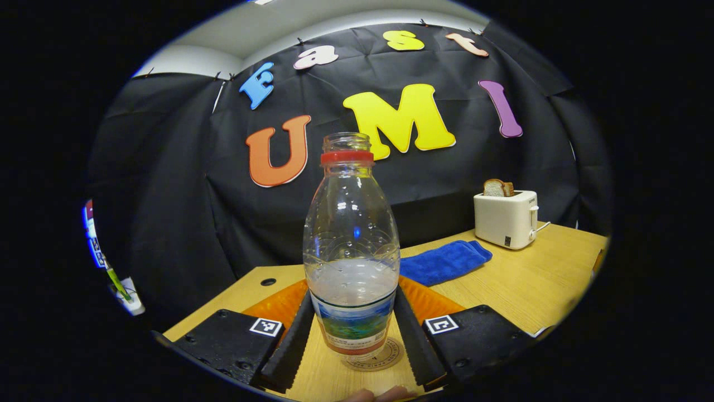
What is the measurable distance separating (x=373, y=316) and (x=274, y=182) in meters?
0.580

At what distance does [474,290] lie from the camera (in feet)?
0.780

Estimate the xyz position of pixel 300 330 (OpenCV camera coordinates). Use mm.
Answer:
(-31, 80, 70)

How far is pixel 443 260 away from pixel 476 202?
0.820 ft

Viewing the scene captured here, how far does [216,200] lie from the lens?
584 mm

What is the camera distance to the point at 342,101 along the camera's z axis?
526 mm

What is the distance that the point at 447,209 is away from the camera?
51.2 cm

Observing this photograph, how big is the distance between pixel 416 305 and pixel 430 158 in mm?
514

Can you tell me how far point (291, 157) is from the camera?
55.5 cm

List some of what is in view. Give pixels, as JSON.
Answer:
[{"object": "red neck ring", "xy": [347, 158]}, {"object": "round cork coaster", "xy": [376, 362]}]

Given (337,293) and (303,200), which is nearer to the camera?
(337,293)

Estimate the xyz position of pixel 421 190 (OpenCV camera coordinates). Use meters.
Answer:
(0.199, -0.043, 0.505)

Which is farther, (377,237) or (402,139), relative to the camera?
(402,139)

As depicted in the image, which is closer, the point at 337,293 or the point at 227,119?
the point at 337,293

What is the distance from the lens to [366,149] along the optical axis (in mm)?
91

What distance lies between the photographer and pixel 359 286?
84 millimetres

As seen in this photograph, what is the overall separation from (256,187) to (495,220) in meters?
0.779

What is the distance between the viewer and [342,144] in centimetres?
8.7
